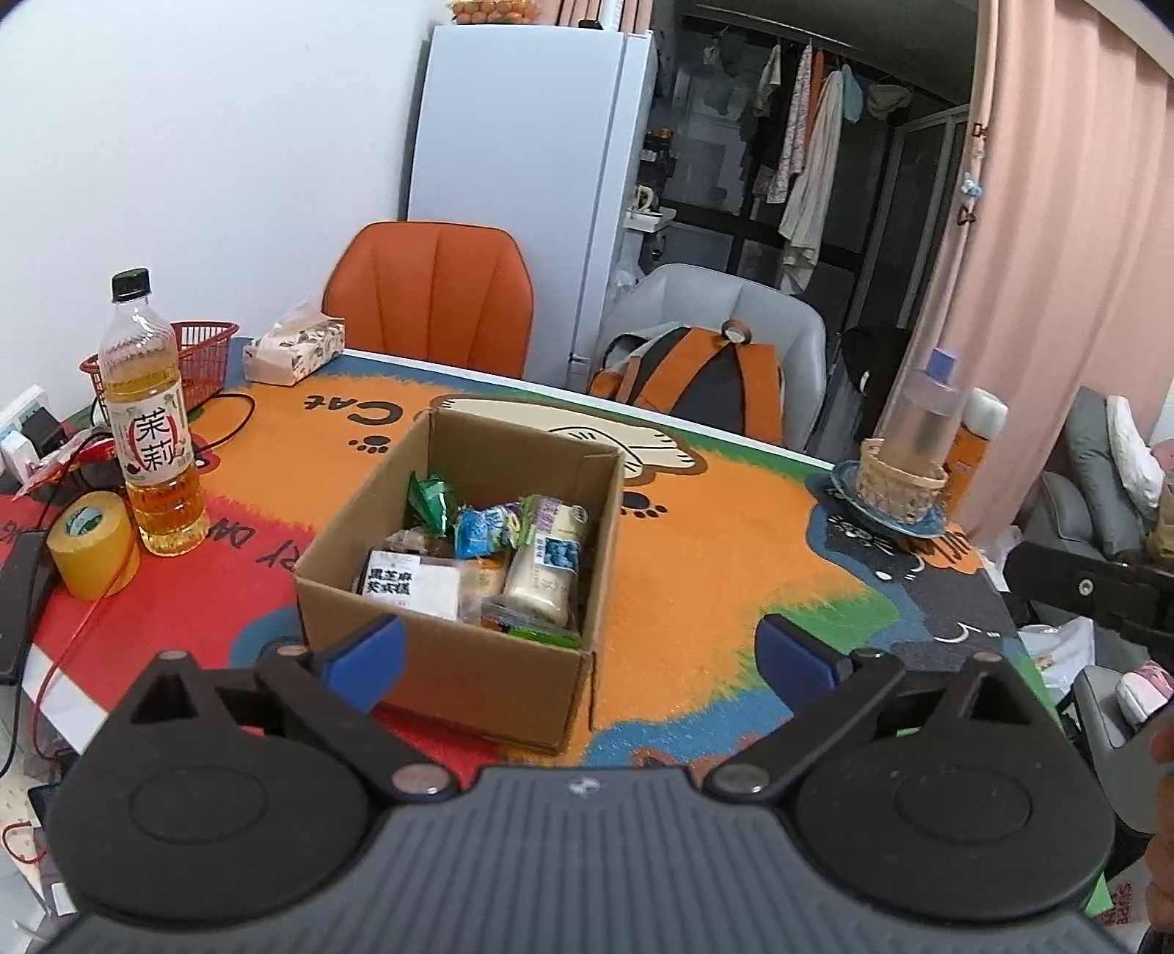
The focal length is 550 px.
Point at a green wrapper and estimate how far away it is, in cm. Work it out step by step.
Location: (431, 499)
Edge pixels: (408, 500), (457, 509)
Span in the image = √((457 - 408)² + (509 - 500)²) = 50 px
True span ≈ 3.7 cm
Depth = focal length · true span / span in the image = 550 · 3.7 / 50 = 40.7 cm
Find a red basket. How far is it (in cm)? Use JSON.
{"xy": [198, 359], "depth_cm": 53.1}
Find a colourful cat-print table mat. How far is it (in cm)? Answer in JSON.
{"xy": [705, 587], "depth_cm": 44.6}
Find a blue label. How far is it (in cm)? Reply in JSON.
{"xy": [550, 568], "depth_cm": 34.0}
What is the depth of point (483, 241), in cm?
115.5
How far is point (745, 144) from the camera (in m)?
2.851
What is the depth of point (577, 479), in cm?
41.8
